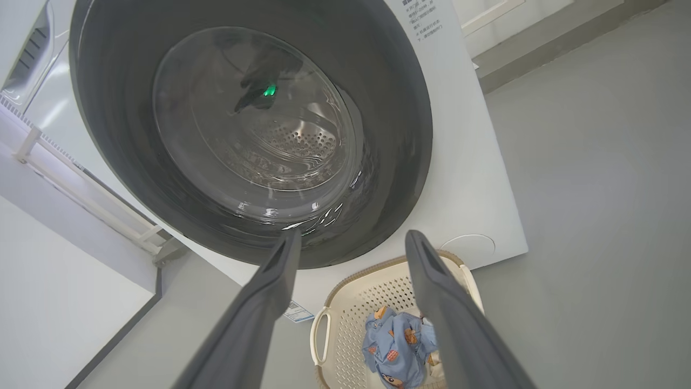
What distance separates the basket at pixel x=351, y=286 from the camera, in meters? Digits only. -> 0.568
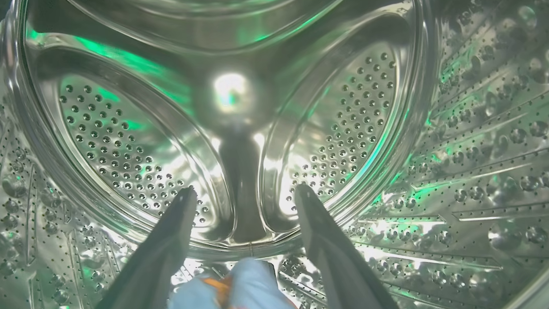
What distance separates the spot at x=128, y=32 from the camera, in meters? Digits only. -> 0.273
